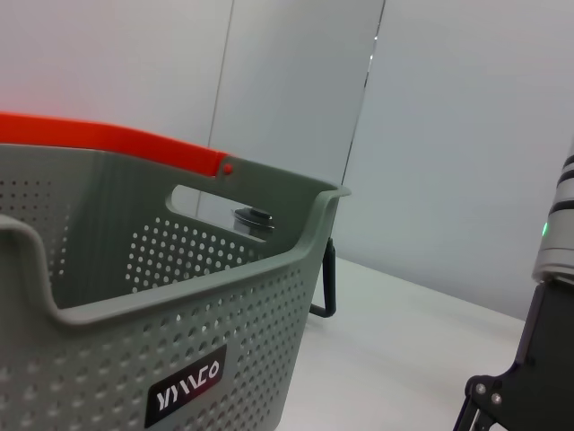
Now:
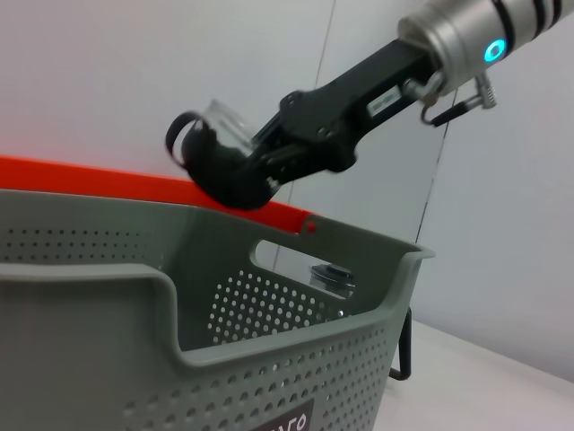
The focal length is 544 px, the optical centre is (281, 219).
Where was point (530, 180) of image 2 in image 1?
[449, 116]
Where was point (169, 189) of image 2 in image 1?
[70, 133]
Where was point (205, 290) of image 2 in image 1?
[120, 240]
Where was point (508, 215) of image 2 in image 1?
[428, 152]
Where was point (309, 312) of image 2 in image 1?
[230, 256]
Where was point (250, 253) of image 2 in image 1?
[166, 199]
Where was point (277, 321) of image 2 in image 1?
[197, 268]
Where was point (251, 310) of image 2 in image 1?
[170, 258]
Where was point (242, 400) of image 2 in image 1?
[143, 354]
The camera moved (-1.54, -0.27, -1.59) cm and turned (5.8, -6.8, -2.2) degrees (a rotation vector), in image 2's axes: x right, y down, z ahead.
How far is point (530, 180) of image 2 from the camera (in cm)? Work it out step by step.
Same point in image 1: (449, 116)
Lens distortion: small
Corrected for the turn = (449, 116) rotated by (-5.8, 6.8, 2.2) degrees = (523, 177)
Disparity in x = 523 − 530 = -7 px, too small to triangulate
Depth by eye ≈ 91.2 cm
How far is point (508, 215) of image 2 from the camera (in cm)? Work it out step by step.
Same point in image 1: (428, 152)
Lens distortion: small
Corrected for the turn = (428, 152) rotated by (-5.8, 6.8, 2.2) degrees = (500, 213)
Disparity in x = 500 − 508 = -8 px, too small to triangulate
Depth by eye ≈ 93.0 cm
